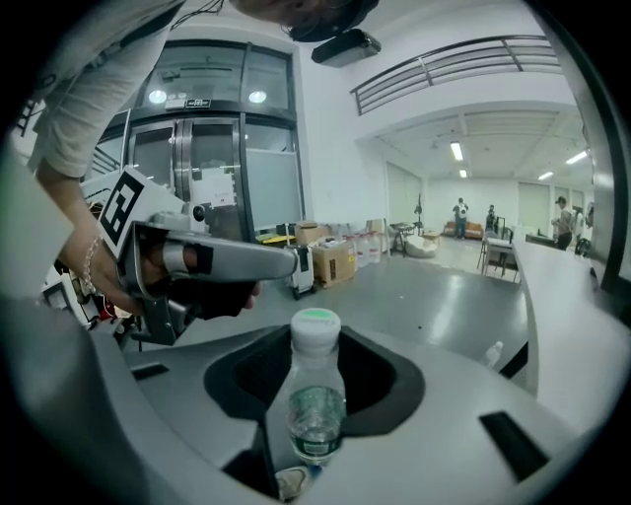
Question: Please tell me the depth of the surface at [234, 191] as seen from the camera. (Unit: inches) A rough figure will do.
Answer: 73

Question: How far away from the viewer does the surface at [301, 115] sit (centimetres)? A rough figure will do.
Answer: 199

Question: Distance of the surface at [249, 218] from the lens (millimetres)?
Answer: 2041

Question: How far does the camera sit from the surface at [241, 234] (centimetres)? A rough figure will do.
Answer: 204

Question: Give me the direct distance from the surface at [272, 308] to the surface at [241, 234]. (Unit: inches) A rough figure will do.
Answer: 49

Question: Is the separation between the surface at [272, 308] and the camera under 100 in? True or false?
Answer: True

